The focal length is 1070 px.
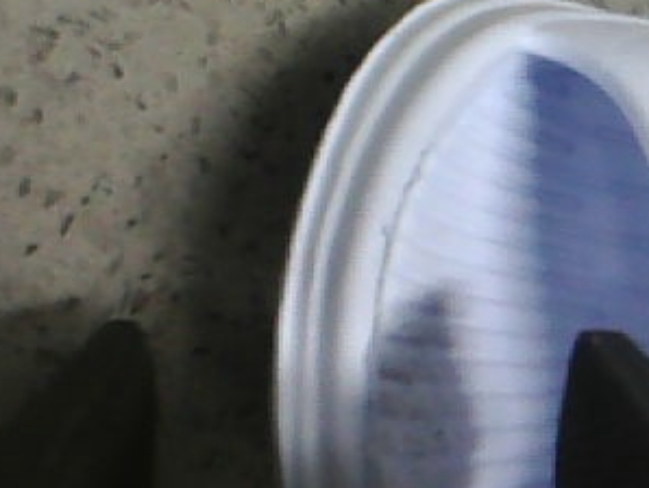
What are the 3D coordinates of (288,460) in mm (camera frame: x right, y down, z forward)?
(-4, 22, 116)

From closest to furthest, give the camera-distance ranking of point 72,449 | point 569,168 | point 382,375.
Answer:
point 72,449 → point 382,375 → point 569,168

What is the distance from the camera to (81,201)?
134mm

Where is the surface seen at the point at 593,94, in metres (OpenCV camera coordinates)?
(0.037, -0.020, 0.144)

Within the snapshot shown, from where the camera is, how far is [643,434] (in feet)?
0.304

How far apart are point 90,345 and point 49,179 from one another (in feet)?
0.106

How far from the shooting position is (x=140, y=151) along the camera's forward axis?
0.139 meters

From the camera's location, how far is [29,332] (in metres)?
0.128

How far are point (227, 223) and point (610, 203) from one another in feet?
0.167

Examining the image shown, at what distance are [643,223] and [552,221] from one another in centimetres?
1.2

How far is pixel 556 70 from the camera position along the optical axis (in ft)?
0.473

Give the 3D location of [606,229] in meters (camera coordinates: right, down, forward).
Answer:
(0.037, -0.002, 0.141)

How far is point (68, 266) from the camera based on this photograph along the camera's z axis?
132mm

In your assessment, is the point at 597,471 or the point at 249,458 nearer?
the point at 597,471

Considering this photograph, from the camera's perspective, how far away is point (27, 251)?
0.424 feet

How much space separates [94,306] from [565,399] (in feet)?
0.186

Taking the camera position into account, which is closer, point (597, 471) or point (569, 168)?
point (597, 471)

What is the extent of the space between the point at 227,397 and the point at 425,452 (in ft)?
0.095

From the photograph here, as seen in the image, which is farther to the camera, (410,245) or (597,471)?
(410,245)

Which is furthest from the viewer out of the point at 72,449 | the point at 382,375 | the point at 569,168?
the point at 569,168

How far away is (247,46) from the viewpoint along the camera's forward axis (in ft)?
0.492

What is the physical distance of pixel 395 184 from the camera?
123 millimetres

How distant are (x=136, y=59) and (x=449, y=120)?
4.2 cm
